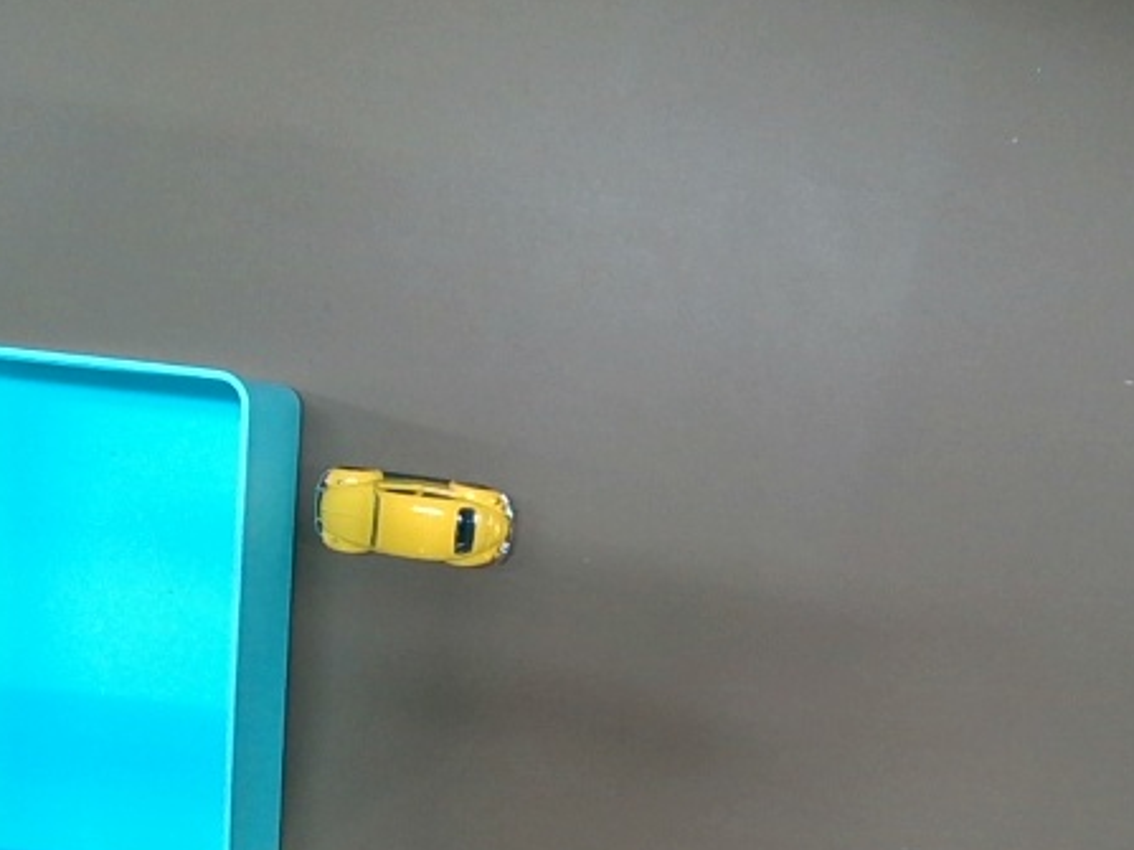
- To centre the bin at [267, 643], which direction would be counterproductive to pan, right or left?
(A) left
(B) right
- B
- Which half of the photo, left or right, would you crop off to get rid of the part of the bin at [267, 643]?
(A) right
(B) left
- B
